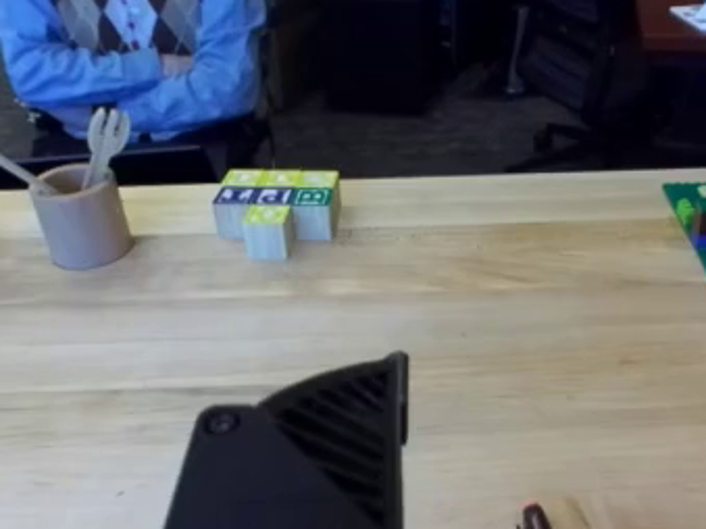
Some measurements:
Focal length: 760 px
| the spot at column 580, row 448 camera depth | 371 mm. |
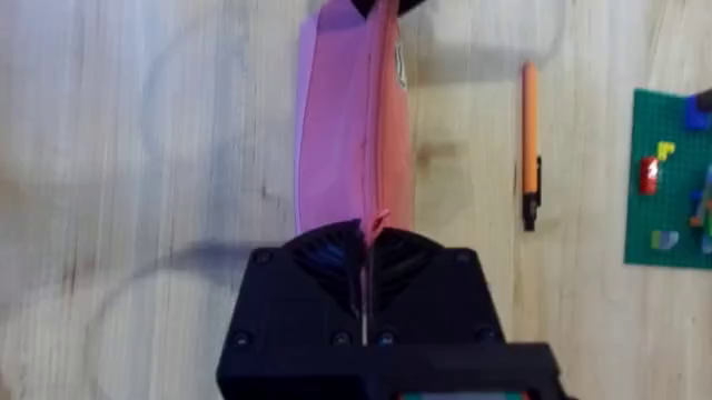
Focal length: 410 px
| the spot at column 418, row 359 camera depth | 106 mm. |
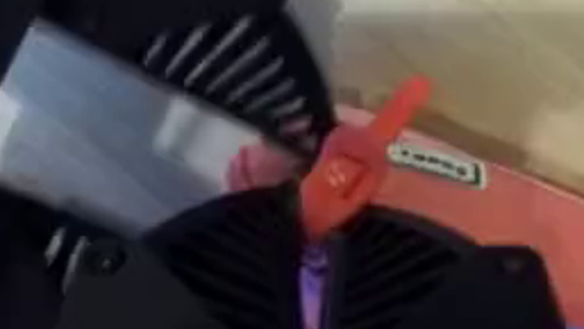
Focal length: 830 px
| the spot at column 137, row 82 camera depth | 318 mm. |
